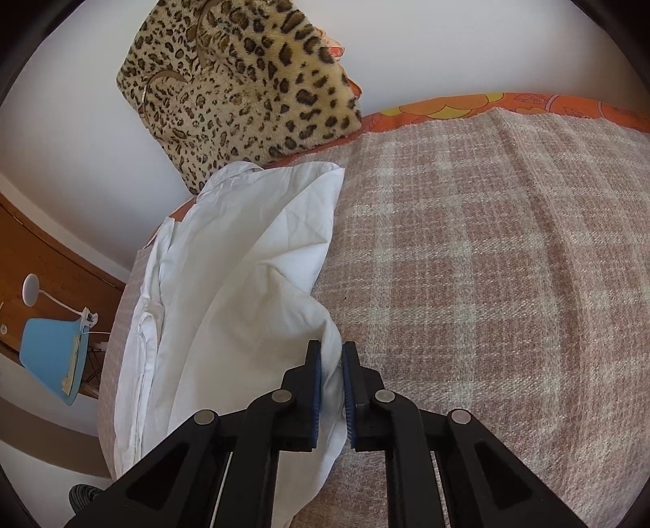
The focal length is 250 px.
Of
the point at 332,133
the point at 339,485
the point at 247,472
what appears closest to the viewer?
the point at 247,472

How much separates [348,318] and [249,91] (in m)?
0.309

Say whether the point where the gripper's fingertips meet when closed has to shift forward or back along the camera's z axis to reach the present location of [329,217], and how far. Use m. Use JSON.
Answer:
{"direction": "forward", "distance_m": 0.051}

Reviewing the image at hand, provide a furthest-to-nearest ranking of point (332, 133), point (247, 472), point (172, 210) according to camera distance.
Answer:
1. point (172, 210)
2. point (332, 133)
3. point (247, 472)

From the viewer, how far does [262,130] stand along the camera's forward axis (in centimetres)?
28.1

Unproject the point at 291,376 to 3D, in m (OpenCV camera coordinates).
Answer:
(-0.013, 0.035, 0.086)

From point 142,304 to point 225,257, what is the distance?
18.2 centimetres

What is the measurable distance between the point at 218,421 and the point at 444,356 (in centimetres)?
10.1

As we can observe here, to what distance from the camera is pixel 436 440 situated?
0.061 meters

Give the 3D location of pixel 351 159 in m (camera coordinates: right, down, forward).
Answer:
(0.022, -0.115, 0.217)

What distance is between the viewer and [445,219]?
0.141m

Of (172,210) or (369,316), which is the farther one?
(172,210)

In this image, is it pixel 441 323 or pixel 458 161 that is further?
pixel 458 161

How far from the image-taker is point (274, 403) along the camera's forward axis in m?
0.071

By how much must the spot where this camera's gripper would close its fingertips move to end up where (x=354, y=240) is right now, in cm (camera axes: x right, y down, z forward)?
(1.7, -6.3, 3.6)

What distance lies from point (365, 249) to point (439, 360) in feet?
0.270

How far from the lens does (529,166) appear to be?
0.123 m

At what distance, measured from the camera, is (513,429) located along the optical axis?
75 mm

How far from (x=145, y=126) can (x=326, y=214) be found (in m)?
0.450

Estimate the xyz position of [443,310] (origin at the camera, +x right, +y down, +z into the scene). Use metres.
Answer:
(0.060, 0.015, 0.119)

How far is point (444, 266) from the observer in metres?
0.129

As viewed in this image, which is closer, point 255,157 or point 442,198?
point 442,198

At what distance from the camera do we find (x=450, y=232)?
13.6 centimetres

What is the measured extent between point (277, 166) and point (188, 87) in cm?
21.0

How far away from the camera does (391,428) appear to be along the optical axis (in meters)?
0.064

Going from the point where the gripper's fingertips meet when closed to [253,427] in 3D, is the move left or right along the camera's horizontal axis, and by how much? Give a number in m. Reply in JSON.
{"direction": "left", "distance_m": 0.022}

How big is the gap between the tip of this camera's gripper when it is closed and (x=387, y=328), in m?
0.033
